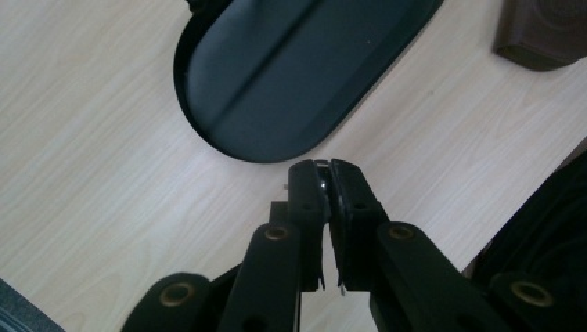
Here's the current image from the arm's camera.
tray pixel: (291, 76)
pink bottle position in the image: Not found.
